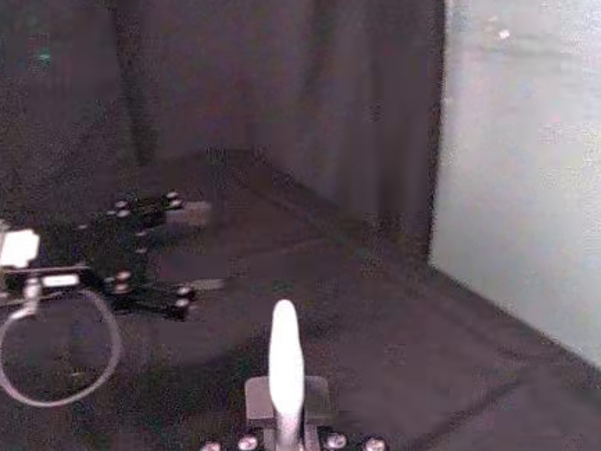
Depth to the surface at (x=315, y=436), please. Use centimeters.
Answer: 14.1 cm
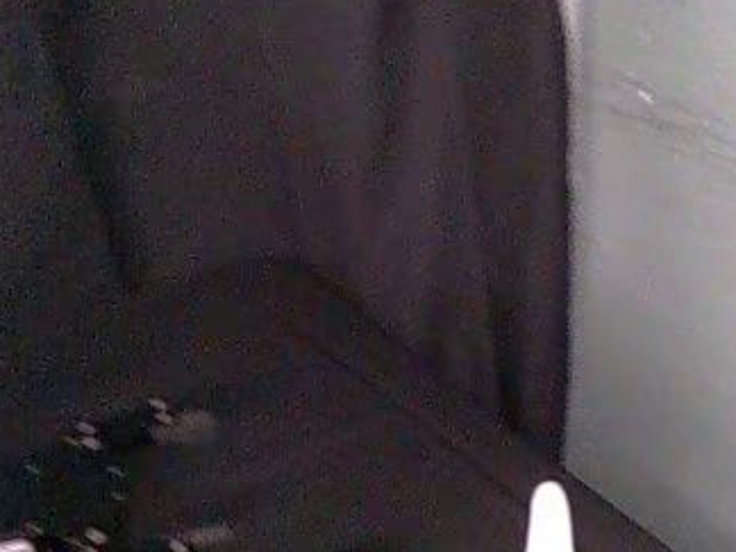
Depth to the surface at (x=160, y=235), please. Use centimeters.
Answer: 97.7 cm
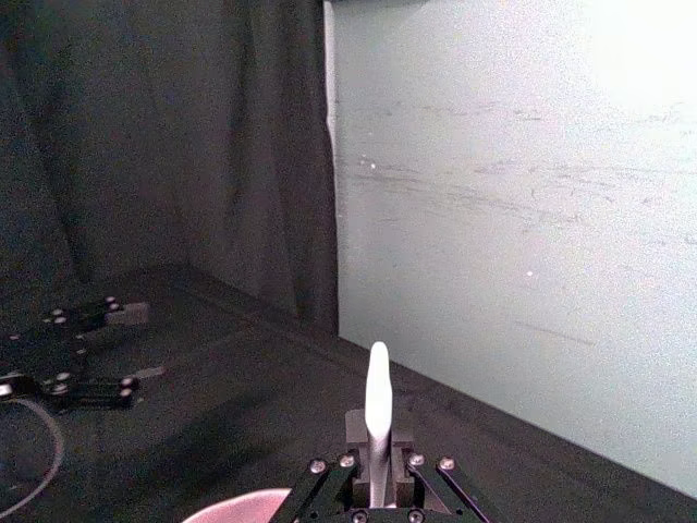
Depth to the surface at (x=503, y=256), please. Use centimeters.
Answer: 71.2 cm
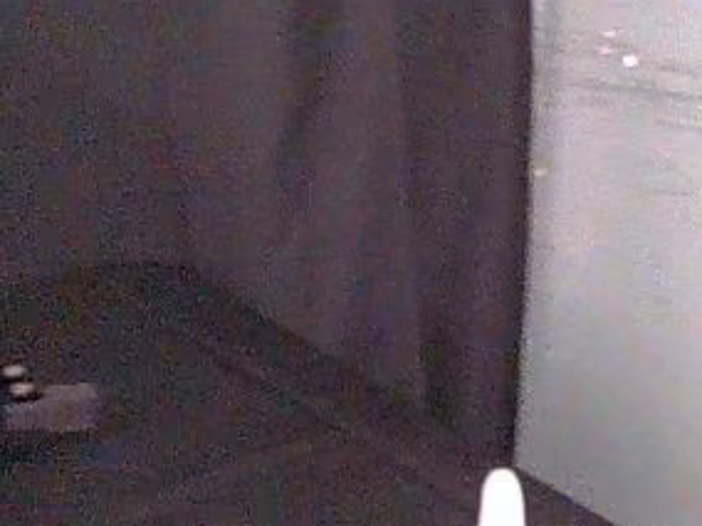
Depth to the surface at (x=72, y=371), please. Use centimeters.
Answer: 67.5 cm
